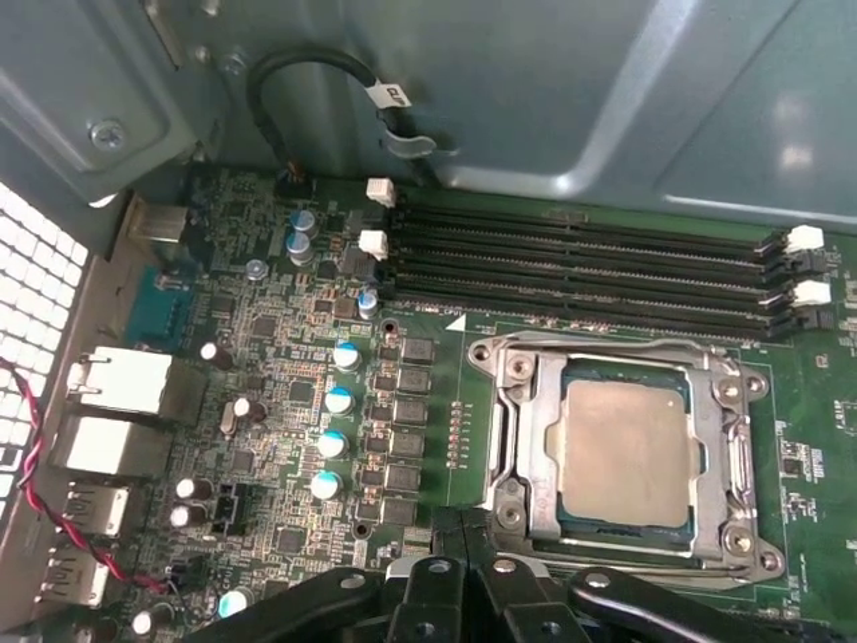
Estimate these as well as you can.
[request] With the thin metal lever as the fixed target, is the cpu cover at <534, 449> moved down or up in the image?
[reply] down
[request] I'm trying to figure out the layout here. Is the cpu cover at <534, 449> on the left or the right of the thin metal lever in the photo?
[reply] left
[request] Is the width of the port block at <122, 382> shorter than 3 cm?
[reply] yes
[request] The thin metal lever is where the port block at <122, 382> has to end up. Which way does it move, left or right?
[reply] right
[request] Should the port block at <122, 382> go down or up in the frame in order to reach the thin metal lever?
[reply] down
